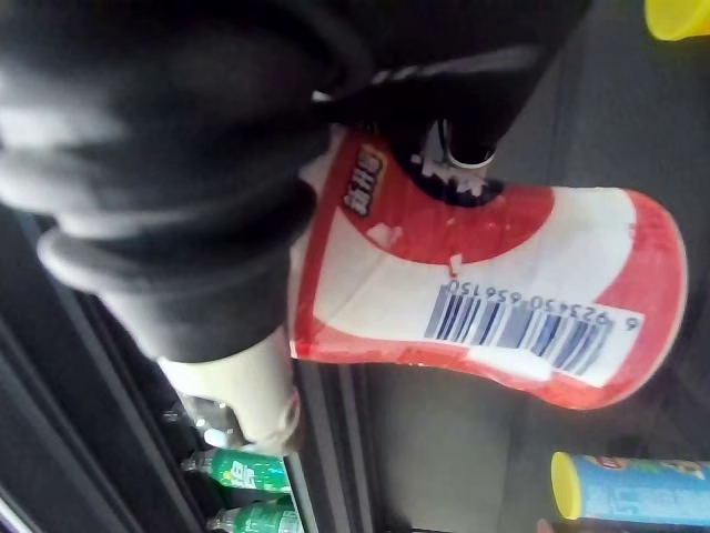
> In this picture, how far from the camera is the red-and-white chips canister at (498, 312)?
8.5 centimetres.
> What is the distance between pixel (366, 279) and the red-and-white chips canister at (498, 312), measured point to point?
3.4 centimetres.
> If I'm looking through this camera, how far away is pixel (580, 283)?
8.3 centimetres.
